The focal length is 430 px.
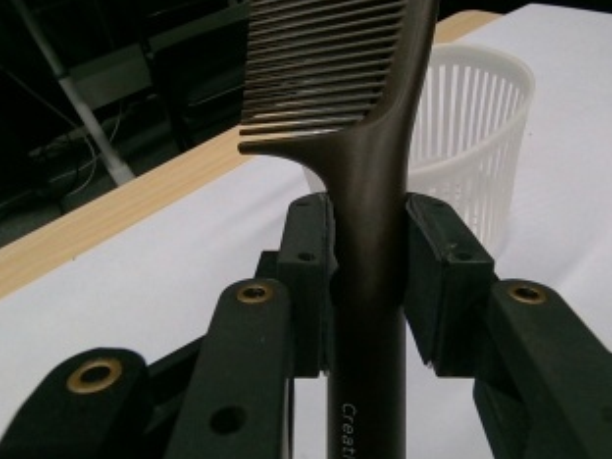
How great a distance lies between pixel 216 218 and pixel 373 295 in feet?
0.83

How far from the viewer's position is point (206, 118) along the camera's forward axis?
42.78 inches

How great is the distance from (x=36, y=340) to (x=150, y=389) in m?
0.27

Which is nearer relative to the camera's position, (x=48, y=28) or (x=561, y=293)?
(x=561, y=293)

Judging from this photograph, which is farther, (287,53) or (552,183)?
(552,183)

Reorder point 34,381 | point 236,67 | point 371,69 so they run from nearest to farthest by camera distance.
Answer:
point 371,69 → point 34,381 → point 236,67

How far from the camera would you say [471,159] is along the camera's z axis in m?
0.18

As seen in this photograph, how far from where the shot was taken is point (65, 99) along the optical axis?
63.26 inches

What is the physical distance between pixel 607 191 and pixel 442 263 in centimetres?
26.9

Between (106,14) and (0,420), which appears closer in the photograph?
(0,420)

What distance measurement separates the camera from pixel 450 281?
0.07 meters

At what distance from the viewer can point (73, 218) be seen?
404mm

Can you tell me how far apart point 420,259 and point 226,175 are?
304 millimetres

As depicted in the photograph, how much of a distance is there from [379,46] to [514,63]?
0.558 feet

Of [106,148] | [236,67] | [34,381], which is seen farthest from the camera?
[106,148]

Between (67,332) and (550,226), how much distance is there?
1.031ft

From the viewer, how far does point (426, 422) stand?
0.19 metres

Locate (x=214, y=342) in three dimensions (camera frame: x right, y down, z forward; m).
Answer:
(-0.013, 0.016, 0.062)

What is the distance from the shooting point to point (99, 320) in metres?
0.28

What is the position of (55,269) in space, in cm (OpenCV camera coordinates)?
(-18.4, 3.0, 32.8)

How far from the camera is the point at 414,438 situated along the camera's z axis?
7.49 inches

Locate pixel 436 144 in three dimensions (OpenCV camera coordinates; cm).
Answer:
(9.5, -6.2, 30.3)

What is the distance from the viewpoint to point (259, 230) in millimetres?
313
